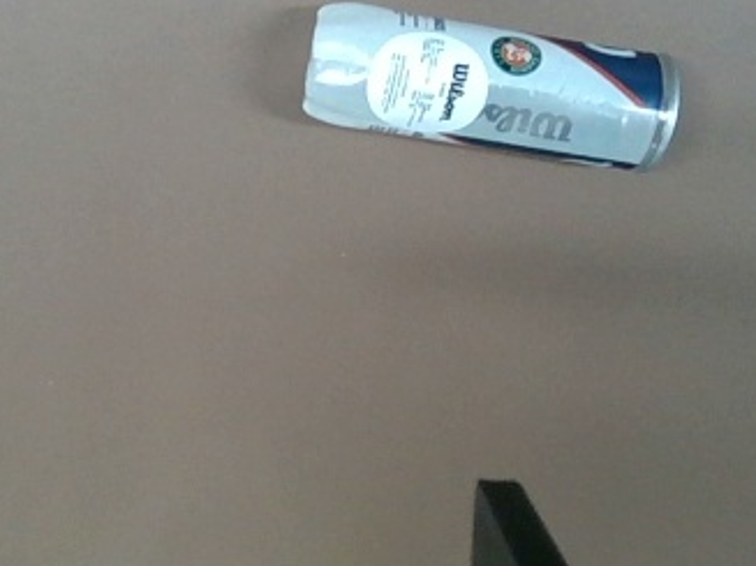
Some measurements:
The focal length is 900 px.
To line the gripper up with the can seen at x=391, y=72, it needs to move 3.2 in right.
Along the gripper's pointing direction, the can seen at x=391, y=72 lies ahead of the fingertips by 14.4 in.
